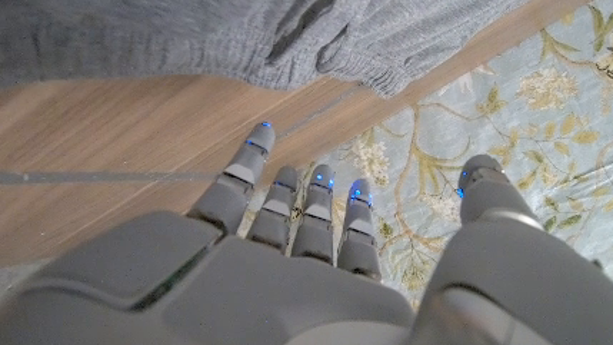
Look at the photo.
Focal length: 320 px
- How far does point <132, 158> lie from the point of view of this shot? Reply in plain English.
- About 29.5 cm.
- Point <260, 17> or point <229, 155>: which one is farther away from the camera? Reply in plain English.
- Point <229, 155>.
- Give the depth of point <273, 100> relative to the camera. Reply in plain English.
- 31.1 cm, roughly.
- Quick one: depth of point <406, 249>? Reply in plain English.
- 60.7 cm, roughly.
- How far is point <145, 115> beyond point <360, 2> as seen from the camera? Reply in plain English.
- The gap is 3.7 cm.
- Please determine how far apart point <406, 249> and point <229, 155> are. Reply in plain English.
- ~39.2 cm
